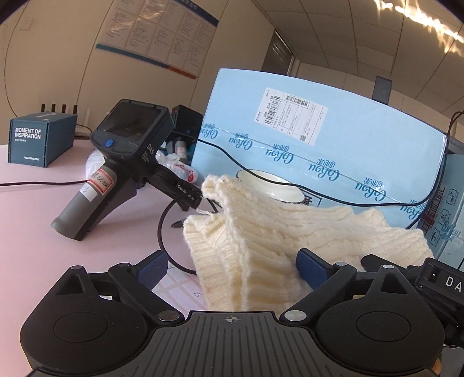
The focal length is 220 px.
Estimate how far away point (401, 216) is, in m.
0.271
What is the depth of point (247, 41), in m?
2.275
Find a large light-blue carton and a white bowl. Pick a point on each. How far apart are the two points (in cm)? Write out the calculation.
Large light-blue carton: at (319, 139), depth ≈ 33.9 cm
White bowl: at (275, 185), depth ≈ 34.5 cm
Difference across the image ≈ 11.2 cm
Depth difference = 34.5 − 33.9 = 0.6 cm
Total distance = √(difference across the image² + depth difference²) = √(11.2² + 0.6²) = 11.2 cm
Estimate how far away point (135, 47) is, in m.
1.307
